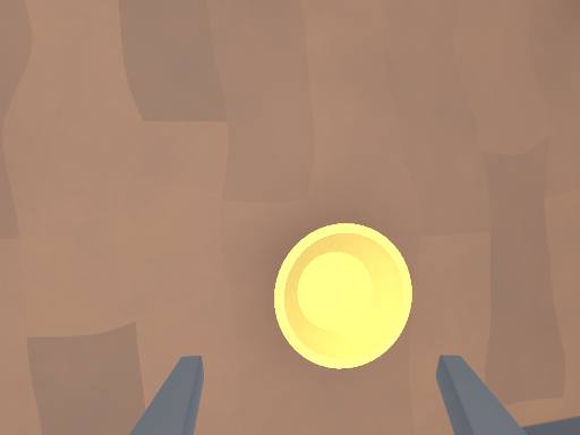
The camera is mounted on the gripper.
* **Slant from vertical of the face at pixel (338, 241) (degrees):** 35
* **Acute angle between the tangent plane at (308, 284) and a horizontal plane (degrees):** 0
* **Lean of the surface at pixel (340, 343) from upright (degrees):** 36
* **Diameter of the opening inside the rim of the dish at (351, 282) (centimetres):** 6
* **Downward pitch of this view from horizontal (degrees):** 77
